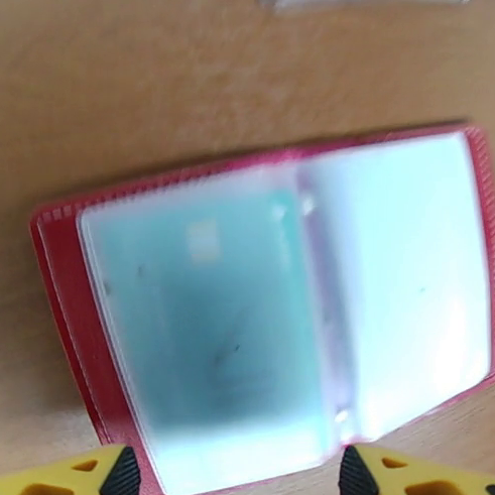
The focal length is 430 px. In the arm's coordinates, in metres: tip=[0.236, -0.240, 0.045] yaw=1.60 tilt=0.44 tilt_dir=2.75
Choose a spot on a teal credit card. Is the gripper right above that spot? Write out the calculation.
Teal credit card: at (204, 335)
Going straight down, the gripper lands at: (235, 407)
Gap right in the image ≈ -0.008 m
Gap up in the image ≈ 0.022 m
Image right, in the arm's axes = (cos(yaw), sin(yaw)) = (cos(1.60), sin(1.60)) = (-0.029, 1.000)
Image up, in the arm's axes = (-sin(yaw), cos(yaw)) = (-1.000, -0.029)
Move = gap right * image right + gap up * image up = -0.008 * (-0.029, 1.000) + 0.022 * (-1.000, -0.029) = (-0.022, -0.009) m
New position = tip + move = (0.236, -0.240) + (-0.022, -0.009) = (0.214, -0.249) m
Distance to move = sqrt((-0.022)^2 + (-0.009)^2) = 0.024 m
Lined up (within 0.02 m)? 0.024 >= 0.02, so no
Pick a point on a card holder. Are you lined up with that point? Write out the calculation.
Card holder: at (284, 305)
Going straight down, the gripper lands at: (235, 407)
Gap right in the image ≈ 0.015 m
Gap up in the image ≈ 0.030 m
Image right, in the arm's axes = (cos(yaw), sin(yaw)) = (cos(1.60), sin(1.60)) = (-0.029, 1.000)
Image up, in the arm's axes = (-sin(yaw), cos(yaw)) = (-1.000, -0.029)
Move = gap right * image right + gap up * image up = 0.015 * (-0.029, 1.000) + 0.030 * (-1.000, -0.029) = (-0.030, 0.014) m
New position = tip + move = (0.236, -0.240) + (-0.030, 0.014) = (0.206, -0.226) m
Distance to move = sqrt((-0.030)^2 + 0.014^2) = 0.033 m
Lined up (within 0.02 m)? 0.033 >= 0.02, so no
